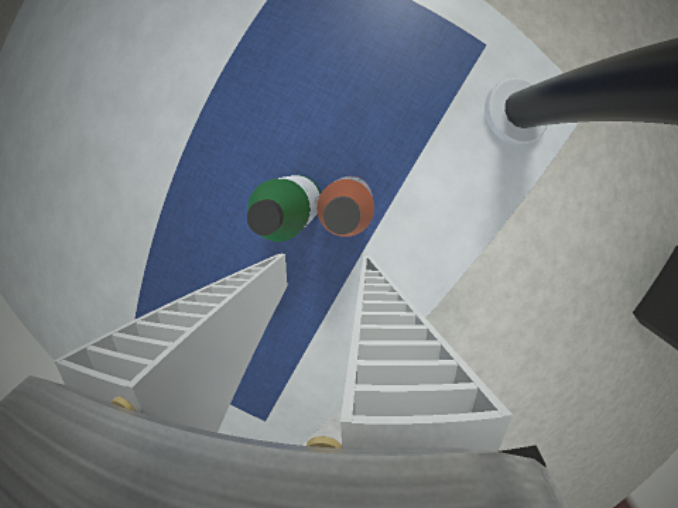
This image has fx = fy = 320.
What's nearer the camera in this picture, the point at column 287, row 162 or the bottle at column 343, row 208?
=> The bottle at column 343, row 208 is nearer the lens.
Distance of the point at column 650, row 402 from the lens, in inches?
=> It's roughly 56.0 in from the lens.
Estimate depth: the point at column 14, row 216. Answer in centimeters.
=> I'd say 46.3 cm.
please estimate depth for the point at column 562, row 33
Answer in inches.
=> It's about 36.3 in away.
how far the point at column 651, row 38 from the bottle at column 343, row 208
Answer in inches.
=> About 80.0 in.
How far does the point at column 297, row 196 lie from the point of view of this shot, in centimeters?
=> It's 29.9 cm away.
